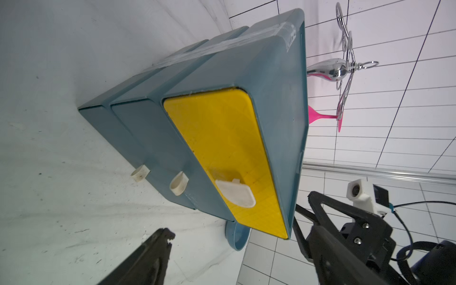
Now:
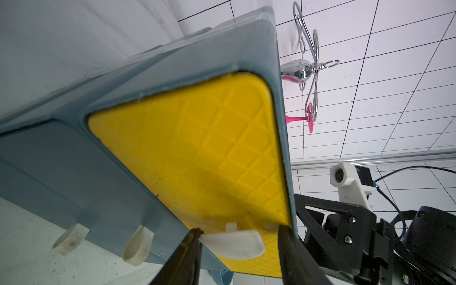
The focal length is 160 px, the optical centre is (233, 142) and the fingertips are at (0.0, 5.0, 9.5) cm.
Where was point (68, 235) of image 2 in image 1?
[138, 170]
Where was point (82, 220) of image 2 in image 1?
[147, 163]
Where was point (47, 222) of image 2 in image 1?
[126, 161]
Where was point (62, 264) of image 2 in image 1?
[134, 186]
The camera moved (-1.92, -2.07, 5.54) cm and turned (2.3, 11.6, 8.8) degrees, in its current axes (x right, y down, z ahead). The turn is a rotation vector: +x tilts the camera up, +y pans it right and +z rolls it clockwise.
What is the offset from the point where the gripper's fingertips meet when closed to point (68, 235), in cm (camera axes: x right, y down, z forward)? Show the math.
Same point in image 1: (138, 170)
Lens distortion: small, but non-square pixels can throw off triangulation
Depth ≈ 13.7 cm
Right of the camera ≈ -14.3 cm
Down from the camera ≈ 7.5 cm
From the fingertips = (right, down, depth) - fingertips = (-14.3, 7.5, 13.7) - (0.0, 5.0, 9.5) = (-14.3, 2.5, 4.2) cm
Between the fingers? no
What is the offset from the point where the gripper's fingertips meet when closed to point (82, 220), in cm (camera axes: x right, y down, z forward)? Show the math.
Same point in image 1: (147, 163)
Lens distortion: small, but non-square pixels can throw off triangulation
Depth ≈ 13.5 cm
Right of the camera ≈ -12.8 cm
Down from the camera ≈ 6.1 cm
From the fingertips = (right, down, depth) - fingertips = (-12.8, 6.1, 13.5) - (0.0, 5.0, 9.5) = (-12.8, 1.1, 4.0) cm
Between the fingers? no
